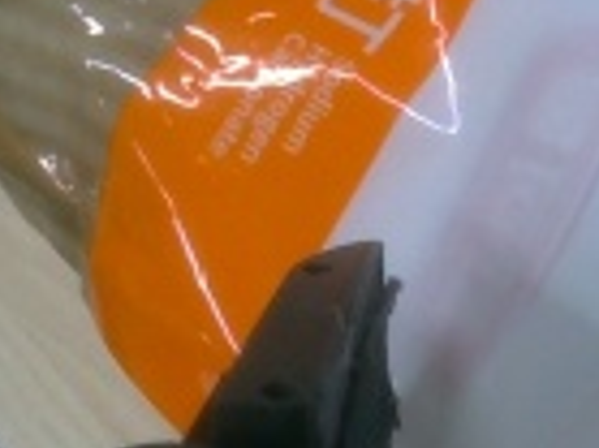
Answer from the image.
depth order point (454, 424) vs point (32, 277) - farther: Point (32, 277)
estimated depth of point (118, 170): 142 millimetres
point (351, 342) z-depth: 82 millimetres
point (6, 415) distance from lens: 172 millimetres
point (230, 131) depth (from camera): 135 millimetres
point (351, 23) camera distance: 133 millimetres
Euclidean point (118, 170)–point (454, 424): 64 millimetres
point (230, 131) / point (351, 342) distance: 59 millimetres
